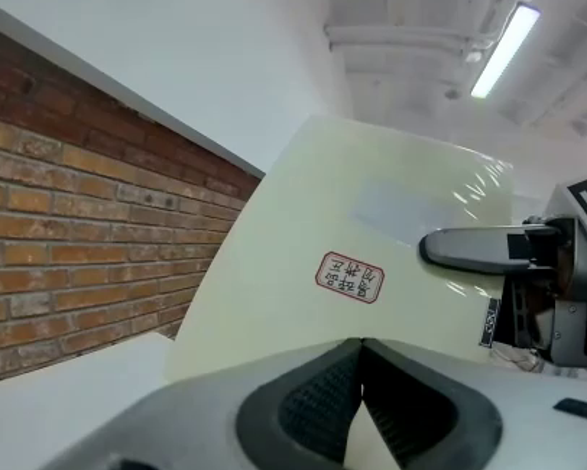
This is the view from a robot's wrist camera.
Input: Taking pixel x=493, y=232 as the reference, how far behind it is pixel x=382, y=70 in depth?
Output: Pixel x=382, y=70 is farther by 6.1 ft.
Input: Tell me if pixel x=159, y=185 is beyond 6 ft from the camera. Write 1 for yes and 0 for no.
Output: 0
Input: Is the distance from the camera to pixel x=324, y=61 smaller than the distance from the camera to pixel x=553, y=269? Write 1 for yes and 0 for no.
Output: 0
Input: closer one? pixel x=401, y=44 / pixel x=496, y=99
Output: Pixel x=401, y=44, it seems.
Input: How far is pixel x=324, y=61 away from pixel x=496, y=99?
Output: roughly 7.6 ft
